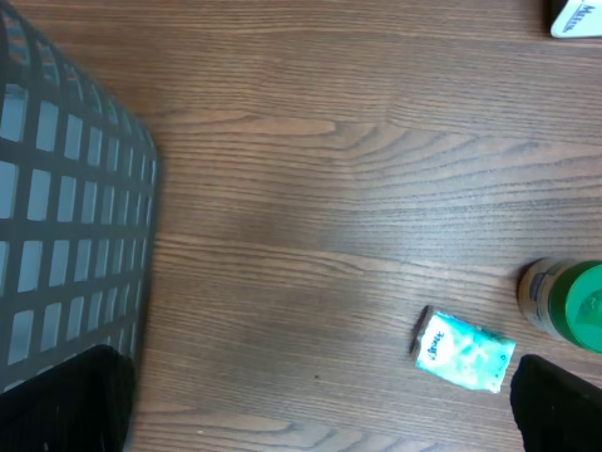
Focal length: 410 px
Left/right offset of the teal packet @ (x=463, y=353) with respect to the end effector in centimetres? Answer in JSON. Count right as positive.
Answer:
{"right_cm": 12.2}
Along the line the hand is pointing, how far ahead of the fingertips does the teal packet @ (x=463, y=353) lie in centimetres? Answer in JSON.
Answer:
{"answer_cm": 19.1}
